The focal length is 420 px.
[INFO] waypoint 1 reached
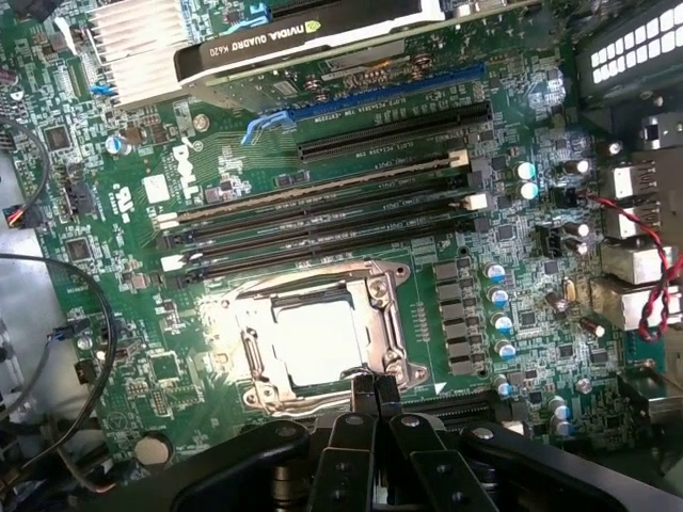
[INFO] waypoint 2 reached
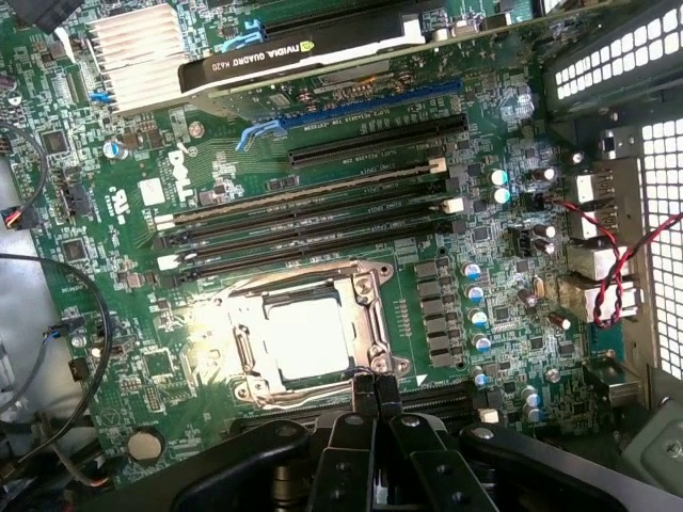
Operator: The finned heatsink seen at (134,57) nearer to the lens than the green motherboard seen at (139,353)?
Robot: Yes
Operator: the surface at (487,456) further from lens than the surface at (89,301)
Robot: No
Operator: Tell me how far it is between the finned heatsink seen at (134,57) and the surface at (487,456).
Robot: About 0.226m.
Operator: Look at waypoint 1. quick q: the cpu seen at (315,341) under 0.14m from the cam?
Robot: No
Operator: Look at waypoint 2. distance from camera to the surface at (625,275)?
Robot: Somewhere near 0.194m.
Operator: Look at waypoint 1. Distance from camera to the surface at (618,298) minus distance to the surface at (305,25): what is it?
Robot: About 0.052m further away.
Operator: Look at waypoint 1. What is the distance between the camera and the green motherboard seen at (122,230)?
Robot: Maybe 0.222m.
